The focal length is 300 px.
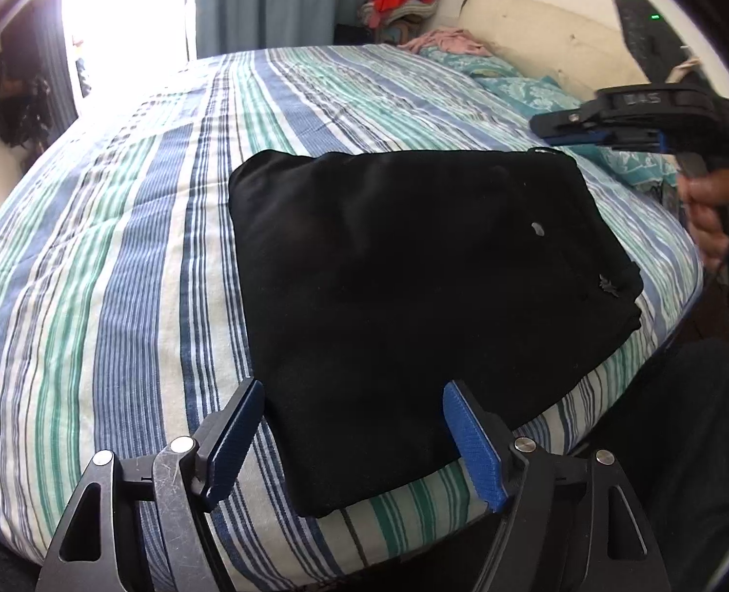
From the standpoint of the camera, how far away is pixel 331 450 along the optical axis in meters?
0.109

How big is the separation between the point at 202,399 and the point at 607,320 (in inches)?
10.55

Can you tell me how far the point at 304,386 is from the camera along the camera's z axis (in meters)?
0.121

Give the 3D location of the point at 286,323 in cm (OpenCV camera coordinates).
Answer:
(-3.6, 1.3, 13.6)

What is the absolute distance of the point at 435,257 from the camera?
169 millimetres

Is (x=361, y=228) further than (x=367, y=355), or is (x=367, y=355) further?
(x=361, y=228)

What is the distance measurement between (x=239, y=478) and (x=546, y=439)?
0.177 meters

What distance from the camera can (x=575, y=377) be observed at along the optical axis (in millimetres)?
147

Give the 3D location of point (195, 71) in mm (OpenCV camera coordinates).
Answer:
(-641, -886, 785)

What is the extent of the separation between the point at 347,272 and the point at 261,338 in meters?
0.055

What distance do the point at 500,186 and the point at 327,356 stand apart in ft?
0.602

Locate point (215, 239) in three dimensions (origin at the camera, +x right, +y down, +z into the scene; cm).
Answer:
(-11.4, -4.4, 20.8)

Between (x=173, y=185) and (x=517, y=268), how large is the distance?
0.330m

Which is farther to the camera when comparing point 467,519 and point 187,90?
point 187,90

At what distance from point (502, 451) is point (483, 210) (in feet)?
0.546

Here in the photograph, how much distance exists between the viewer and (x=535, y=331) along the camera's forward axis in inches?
6.06

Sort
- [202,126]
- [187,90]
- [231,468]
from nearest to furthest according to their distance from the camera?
[231,468] < [202,126] < [187,90]

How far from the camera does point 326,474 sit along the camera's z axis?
0.338 feet

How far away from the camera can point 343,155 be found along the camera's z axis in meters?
0.218

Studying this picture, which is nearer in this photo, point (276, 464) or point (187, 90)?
point (276, 464)

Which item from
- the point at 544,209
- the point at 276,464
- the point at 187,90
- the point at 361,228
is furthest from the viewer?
the point at 187,90

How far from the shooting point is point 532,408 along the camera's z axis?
132mm

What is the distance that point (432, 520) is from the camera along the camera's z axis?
11.9 centimetres
